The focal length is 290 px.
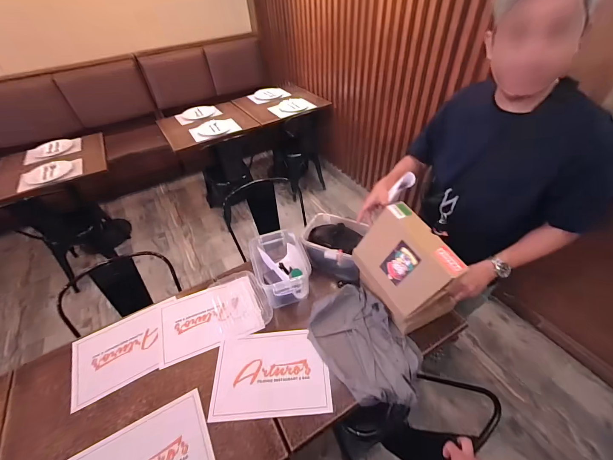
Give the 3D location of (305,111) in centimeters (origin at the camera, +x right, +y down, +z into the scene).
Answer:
(-0.8, -91.9, 222.3)

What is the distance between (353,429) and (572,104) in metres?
1.105

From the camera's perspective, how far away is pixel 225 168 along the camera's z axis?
1942mm

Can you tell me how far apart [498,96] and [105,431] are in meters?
1.345

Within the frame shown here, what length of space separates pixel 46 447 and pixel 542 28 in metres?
1.480

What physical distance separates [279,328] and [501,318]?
1342 mm

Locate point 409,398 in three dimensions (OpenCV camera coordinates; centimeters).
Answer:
(29.0, 47.2, 80.6)

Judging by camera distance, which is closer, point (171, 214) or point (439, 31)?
point (439, 31)

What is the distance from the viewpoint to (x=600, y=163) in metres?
0.653

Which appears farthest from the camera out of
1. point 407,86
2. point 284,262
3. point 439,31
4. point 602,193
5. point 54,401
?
point 407,86

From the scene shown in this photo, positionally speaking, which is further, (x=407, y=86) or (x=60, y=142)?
(x=60, y=142)

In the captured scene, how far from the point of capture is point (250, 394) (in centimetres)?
83.0

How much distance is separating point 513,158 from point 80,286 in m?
2.267

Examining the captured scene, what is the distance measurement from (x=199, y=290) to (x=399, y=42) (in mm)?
1661

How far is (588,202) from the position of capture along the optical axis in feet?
2.354

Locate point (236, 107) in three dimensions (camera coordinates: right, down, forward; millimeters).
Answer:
(-556, -976, 2278)

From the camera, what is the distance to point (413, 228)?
2.547ft

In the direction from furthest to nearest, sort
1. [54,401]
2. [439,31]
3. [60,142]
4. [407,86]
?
[60,142]
[407,86]
[439,31]
[54,401]

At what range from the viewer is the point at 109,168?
1.946m

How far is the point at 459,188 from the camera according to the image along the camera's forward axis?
93.9 centimetres

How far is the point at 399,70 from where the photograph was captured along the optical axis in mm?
1673

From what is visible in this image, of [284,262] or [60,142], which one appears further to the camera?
[60,142]

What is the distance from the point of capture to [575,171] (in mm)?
681
